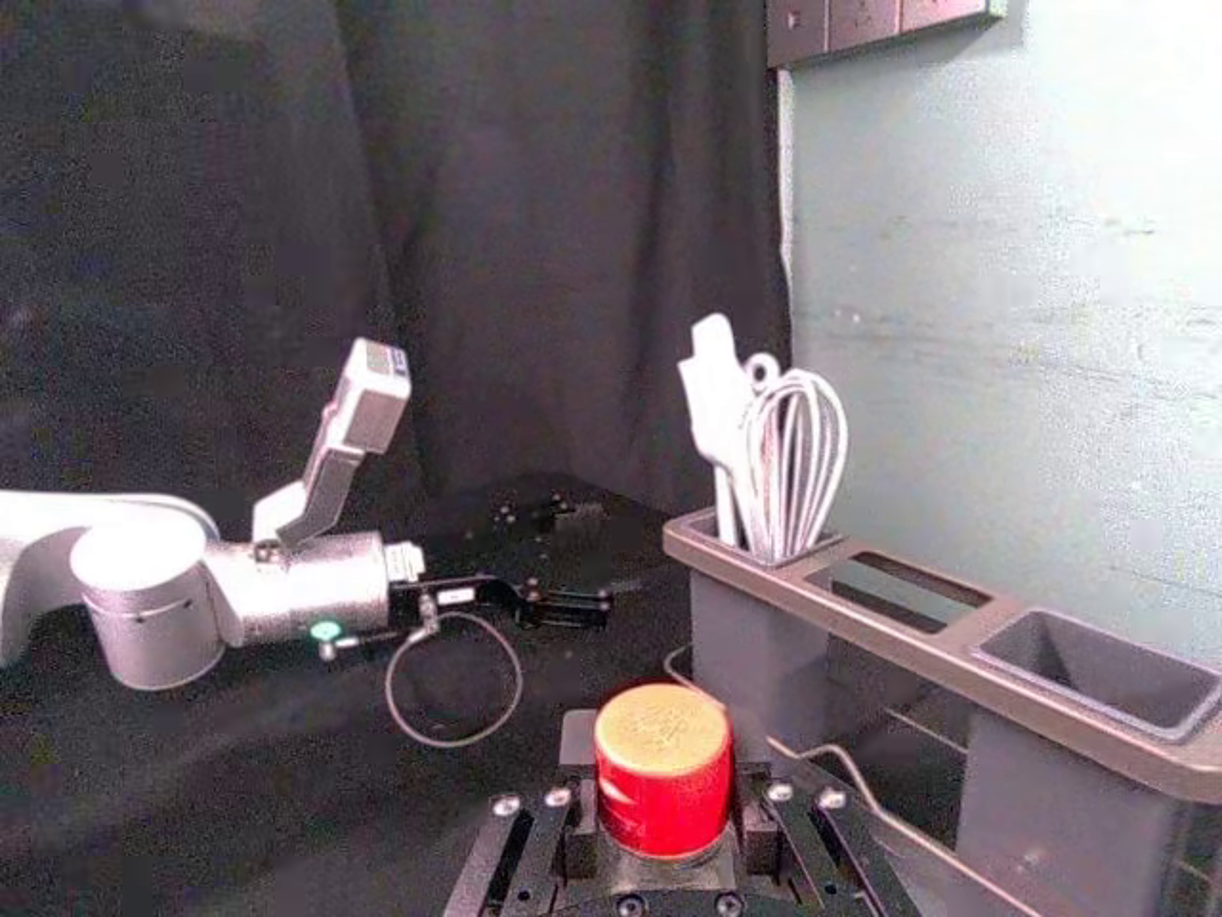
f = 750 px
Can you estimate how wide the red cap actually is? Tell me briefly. The red cap measures 0.025 m across.
